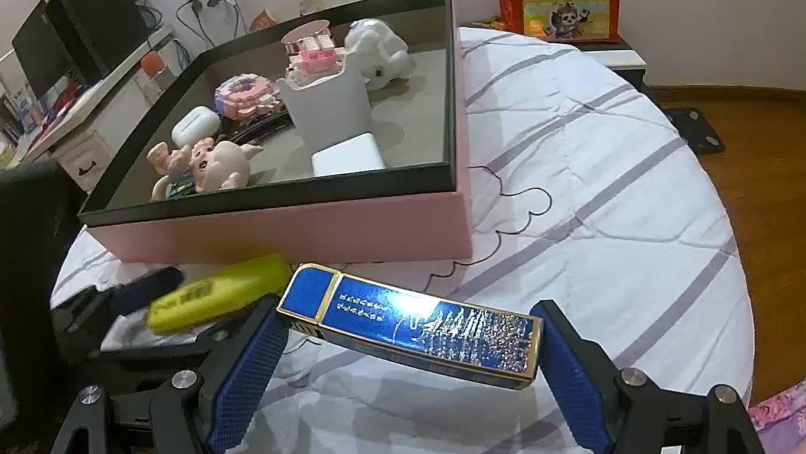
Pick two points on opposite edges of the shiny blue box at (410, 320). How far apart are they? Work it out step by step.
True span: about 2.1 cm
Edge pixels: (401, 363), (417, 292)
Apparent span = sqrt((417 - 401)^2 + (363 - 292)^2) = 73 px
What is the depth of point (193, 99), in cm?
33.2
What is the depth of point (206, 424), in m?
0.060
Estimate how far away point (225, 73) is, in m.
0.351
